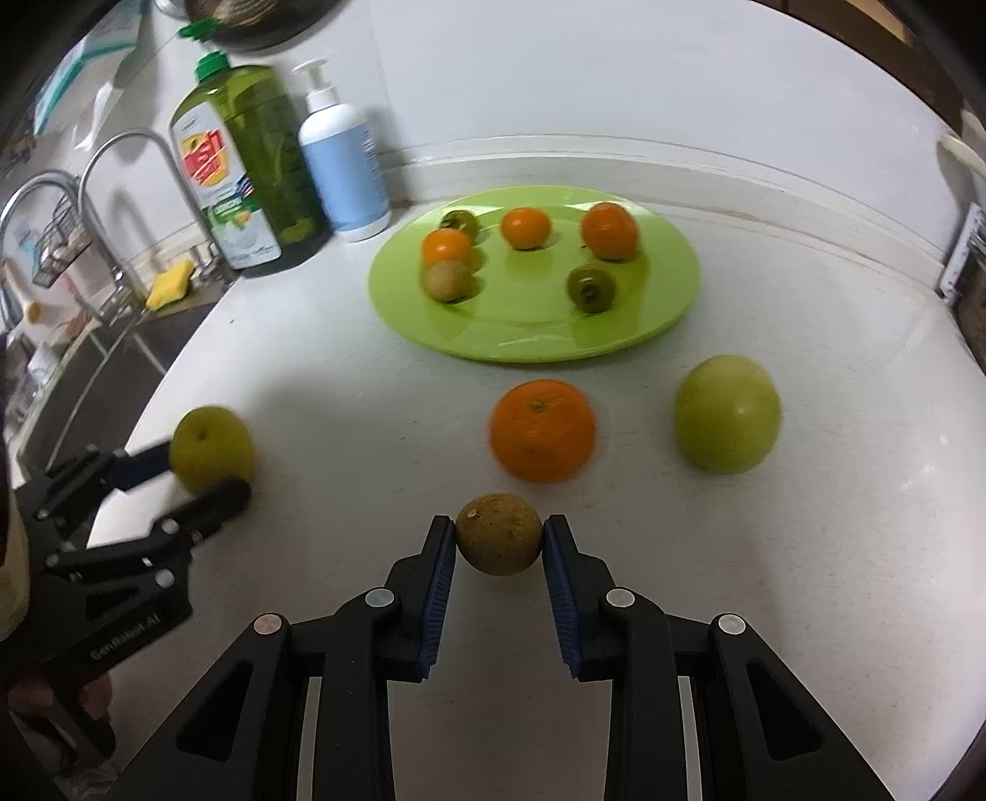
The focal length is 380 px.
The orange seen at (542, 426) has a width of 39 millimetres.
The distance from the camera to the large pale green fruit seen at (727, 404) is 123 millimetres.
distance from the large yellow-green fruit seen at (210, 448) to the large pale green fruit seen at (727, 404) is roughly 214 millimetres
